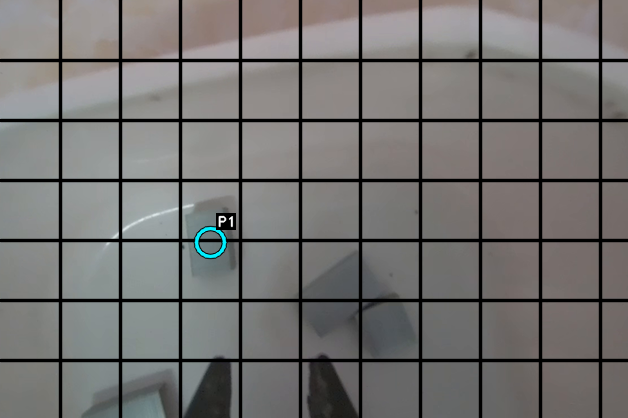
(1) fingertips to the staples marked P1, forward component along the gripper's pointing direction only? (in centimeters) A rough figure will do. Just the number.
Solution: 3
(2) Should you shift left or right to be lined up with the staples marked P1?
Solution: left
